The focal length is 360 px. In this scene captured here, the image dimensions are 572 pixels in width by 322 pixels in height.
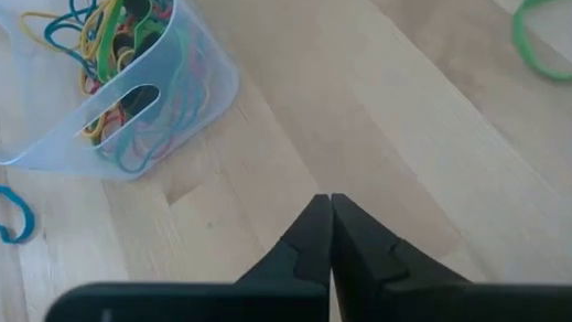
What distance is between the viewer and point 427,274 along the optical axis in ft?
0.205

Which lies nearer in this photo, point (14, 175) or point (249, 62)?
point (249, 62)

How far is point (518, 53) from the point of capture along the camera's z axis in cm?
18.6

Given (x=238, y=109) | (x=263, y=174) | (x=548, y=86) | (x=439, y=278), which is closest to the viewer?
(x=439, y=278)

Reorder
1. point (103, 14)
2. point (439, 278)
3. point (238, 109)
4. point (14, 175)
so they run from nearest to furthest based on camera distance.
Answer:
1. point (439, 278)
2. point (238, 109)
3. point (103, 14)
4. point (14, 175)

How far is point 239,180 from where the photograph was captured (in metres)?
0.229

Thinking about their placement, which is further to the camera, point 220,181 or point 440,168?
point 220,181

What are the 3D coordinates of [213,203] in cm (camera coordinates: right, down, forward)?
(-4.7, 2.7, 23.2)

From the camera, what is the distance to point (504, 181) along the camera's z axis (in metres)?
0.171

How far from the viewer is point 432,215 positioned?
0.588ft

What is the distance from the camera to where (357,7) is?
233mm

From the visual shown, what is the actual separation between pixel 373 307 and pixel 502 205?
0.444 ft

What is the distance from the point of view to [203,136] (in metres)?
0.251

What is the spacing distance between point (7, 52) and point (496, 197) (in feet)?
1.556

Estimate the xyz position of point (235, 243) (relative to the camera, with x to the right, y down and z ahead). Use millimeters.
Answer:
(-31, 50, 218)

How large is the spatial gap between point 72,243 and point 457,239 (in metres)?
0.263

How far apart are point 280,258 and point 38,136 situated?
341mm

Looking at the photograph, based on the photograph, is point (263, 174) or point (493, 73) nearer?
point (493, 73)

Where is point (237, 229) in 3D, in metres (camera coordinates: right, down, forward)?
(-0.029, 0.042, 0.220)

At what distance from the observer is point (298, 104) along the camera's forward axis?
0.752ft

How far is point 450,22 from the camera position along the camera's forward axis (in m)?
0.206

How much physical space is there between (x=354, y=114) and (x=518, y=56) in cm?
9.1

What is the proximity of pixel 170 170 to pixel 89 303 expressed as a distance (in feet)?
0.748
